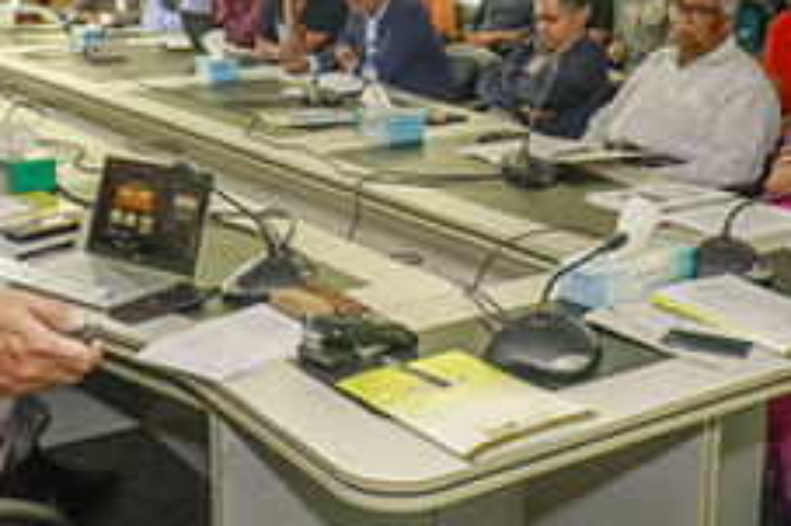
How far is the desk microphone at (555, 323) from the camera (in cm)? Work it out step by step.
Opposite edges: (493, 365), (624, 237)
Actual span parallel to the image plane ≈ 27.7 cm
Apparent span = √((624 − 493)² + (365 − 237)²) = 183 px
Focal length ≈ 1240 px
Depth = focal length × actual span ÷ apparent span = 1240 × 27.7 ÷ 183 = 187.7 cm
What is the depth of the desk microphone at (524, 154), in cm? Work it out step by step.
Opposite edges: (533, 57), (547, 186)
Actual span parallel to the image plane ≈ 31.5 cm
Apparent span = √((547 − 533)² + (186 − 57)²) = 130 px
Depth = focal length × actual span ÷ apparent span = 1240 × 31.5 ÷ 130 = 300.5 cm
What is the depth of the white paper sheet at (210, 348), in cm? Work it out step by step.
Opposite edges: (150, 366), (294, 318)
Actual span parallel to the image plane ≈ 23.8 cm
Apparent span = √((294 − 150)² + (366 − 318)²) = 152 px
Depth = focal length × actual span ÷ apparent span = 1240 × 23.8 ÷ 152 = 194.2 cm
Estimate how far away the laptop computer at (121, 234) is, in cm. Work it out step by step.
Opposite edges: (32, 263), (198, 263)
Actual span parallel to the image plane ≈ 31.0 cm
Apparent span = 198 − 32 = 166 px
Depth = focal length × actual span ÷ apparent span = 1240 × 31.0 ÷ 166 = 231.6 cm
